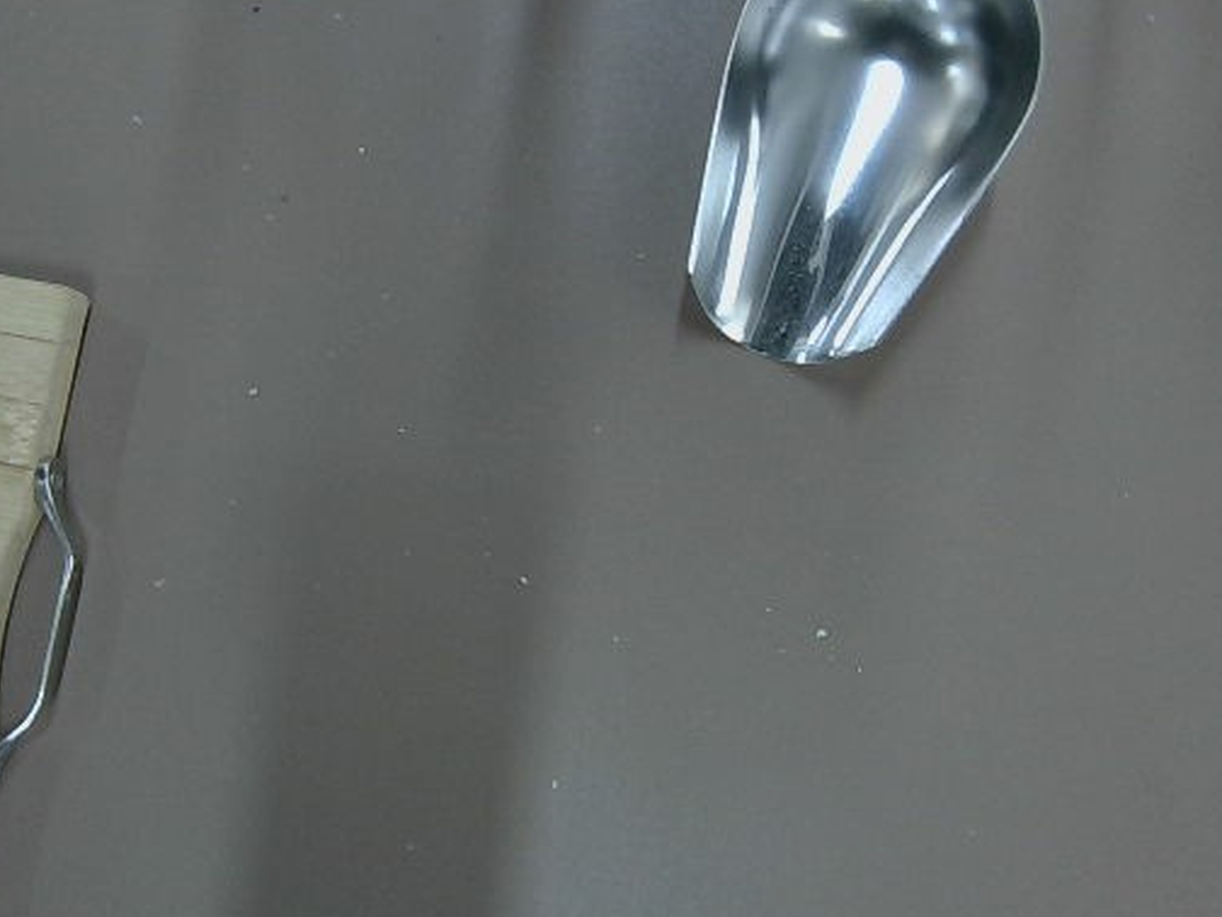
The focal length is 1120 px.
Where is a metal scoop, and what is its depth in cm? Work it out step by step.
Pixel: (878, 90)
Opposite edges: (727, 63), (1018, 127)
Size in the image = sqrt((1018 - 727)**2 + (127 - 63)**2) = 298 px
Physical size ~ 9.5 cm
Distance from the camera = focal length * physical size / size in the image = 1120 * 9.5 / 298 = 35.7 cm
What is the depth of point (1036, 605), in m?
0.376
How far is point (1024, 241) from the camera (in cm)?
38.8
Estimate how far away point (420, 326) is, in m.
0.399
